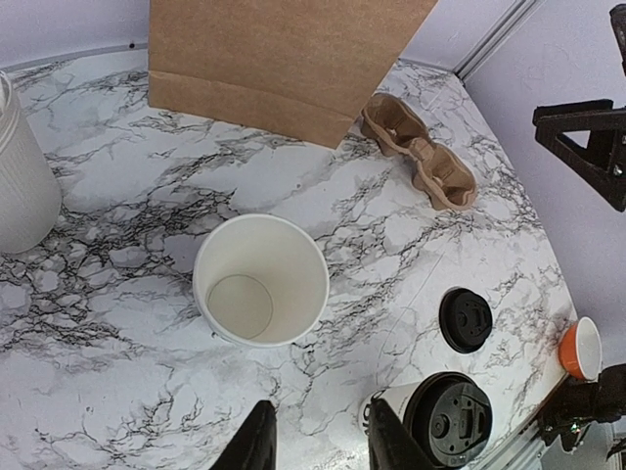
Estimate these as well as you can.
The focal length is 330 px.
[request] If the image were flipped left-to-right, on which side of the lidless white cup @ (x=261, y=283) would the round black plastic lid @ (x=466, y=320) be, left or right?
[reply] left
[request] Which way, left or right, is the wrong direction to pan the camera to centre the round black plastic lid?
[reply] left
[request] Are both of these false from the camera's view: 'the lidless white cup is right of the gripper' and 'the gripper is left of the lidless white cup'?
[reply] yes
